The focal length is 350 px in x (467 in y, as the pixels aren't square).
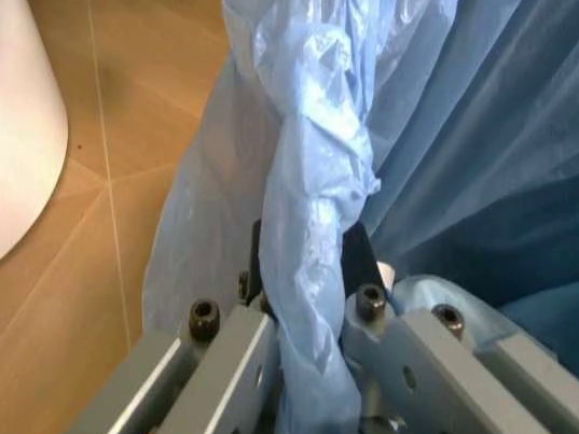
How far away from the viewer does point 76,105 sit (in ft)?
1.683

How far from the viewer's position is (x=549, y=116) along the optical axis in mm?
190

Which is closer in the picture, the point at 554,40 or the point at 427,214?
the point at 554,40

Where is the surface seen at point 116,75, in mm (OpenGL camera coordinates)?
(-279, 171, -547)

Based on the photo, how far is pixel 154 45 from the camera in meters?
0.585

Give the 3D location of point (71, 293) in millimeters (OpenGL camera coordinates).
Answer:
(-264, -70, -409)

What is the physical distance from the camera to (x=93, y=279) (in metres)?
0.420

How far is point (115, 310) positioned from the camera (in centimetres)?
41.2

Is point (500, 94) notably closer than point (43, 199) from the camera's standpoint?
Yes

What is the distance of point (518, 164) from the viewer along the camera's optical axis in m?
0.207

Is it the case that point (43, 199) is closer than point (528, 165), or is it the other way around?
point (528, 165)

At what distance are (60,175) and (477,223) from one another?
0.498 metres

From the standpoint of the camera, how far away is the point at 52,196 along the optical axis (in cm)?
45.1

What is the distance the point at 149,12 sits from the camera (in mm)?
616

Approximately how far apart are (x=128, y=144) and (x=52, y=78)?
4.47 inches

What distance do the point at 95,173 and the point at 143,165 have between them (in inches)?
2.58

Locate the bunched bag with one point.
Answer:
(308, 197)

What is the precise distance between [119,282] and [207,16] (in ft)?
1.330
